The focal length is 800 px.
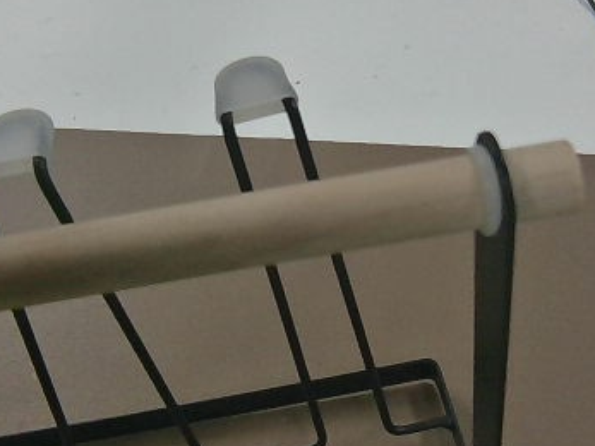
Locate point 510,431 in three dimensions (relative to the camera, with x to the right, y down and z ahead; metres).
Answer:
(0.080, 0.079, 0.298)

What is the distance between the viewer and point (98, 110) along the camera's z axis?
25.10 inches

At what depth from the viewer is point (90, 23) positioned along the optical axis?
28.51 inches

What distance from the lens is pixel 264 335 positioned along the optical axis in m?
0.34

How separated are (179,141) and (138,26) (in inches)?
12.35

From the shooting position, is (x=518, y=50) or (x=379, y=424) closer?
(x=379, y=424)

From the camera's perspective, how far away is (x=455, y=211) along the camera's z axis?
14.5 cm

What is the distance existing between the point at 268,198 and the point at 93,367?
0.22 meters

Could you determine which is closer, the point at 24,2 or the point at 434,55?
the point at 434,55

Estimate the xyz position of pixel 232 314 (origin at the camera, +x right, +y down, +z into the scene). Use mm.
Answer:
(-29, 41, 352)

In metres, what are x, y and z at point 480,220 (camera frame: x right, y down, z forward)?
(0.034, 0.000, 0.146)

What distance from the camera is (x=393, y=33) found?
654mm

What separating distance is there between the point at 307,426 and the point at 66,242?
18.6 centimetres

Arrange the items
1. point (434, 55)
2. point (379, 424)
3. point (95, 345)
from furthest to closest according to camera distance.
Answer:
point (434, 55)
point (95, 345)
point (379, 424)

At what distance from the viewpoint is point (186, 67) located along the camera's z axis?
0.66 meters

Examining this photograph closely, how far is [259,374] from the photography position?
0.33m

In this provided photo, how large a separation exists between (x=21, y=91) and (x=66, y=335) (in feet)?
1.22

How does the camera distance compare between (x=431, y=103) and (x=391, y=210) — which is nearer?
(x=391, y=210)

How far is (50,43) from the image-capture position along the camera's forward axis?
71.1cm

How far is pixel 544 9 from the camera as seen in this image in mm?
648

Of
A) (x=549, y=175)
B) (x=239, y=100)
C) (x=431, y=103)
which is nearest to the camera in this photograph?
(x=549, y=175)

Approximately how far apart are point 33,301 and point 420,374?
0.20m

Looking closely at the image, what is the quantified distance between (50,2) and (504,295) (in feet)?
2.29
